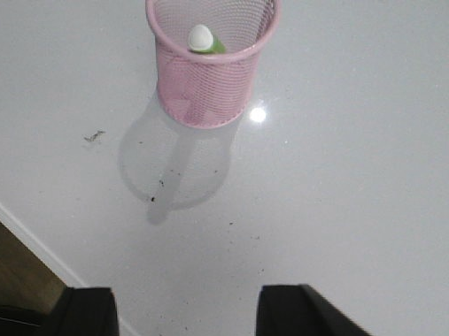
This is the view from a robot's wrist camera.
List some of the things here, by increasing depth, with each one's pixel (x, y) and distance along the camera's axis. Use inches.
- white and green marker: [201, 40], 10.5 in
- pink mesh cup: [197, 91], 12.6 in

